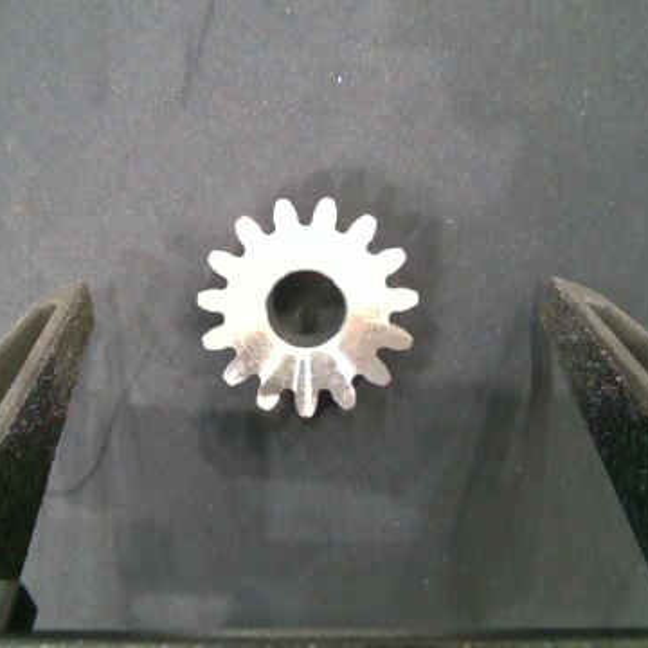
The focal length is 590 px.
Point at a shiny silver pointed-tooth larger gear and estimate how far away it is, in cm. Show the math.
Position in the image: (310, 251)
Opposite edges: (215, 311), (416, 303)
Size in pixels = sqrt((416 - 215)^2 + (311 - 303)^2) = 201 px
Physical size: about 3.7 cm
Distance from the camera = focal length * physical size / size in pixels = 590 * 3.7 / 201 = 10.9 cm
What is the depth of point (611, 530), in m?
0.135
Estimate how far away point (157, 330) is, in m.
0.140
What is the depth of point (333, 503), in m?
0.141
